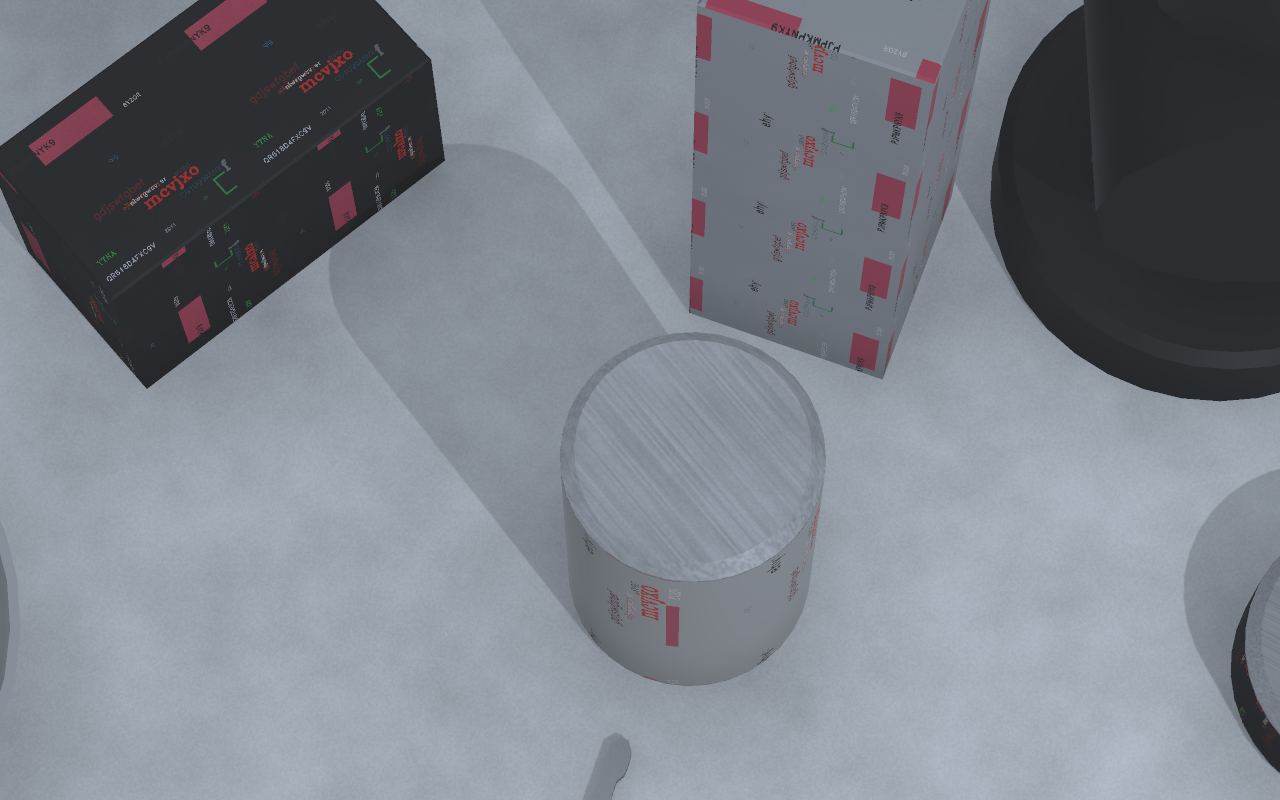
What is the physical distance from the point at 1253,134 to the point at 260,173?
29.6 centimetres

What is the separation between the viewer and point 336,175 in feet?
3.35

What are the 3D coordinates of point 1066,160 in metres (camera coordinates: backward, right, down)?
(-1.034, 0.133, -0.075)

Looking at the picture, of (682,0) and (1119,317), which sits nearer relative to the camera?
(1119,317)

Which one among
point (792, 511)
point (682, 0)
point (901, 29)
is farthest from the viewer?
point (682, 0)

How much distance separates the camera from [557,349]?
1.05 meters

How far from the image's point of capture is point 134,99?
1000mm

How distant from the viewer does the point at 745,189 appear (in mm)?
952

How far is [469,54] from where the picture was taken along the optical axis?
3.566 ft

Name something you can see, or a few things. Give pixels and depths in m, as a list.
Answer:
- can [691,506]: 0.914 m

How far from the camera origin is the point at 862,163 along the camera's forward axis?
2.982ft

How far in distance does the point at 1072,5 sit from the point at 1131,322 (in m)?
0.13

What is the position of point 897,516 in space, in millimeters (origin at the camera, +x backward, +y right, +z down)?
(-1029, 80, 36)

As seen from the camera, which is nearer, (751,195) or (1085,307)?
(751,195)

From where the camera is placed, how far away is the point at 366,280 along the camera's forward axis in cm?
105.8

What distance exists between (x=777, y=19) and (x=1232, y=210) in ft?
0.52

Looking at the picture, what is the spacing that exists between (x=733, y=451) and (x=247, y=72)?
0.20 meters

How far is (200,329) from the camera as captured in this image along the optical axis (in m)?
1.04
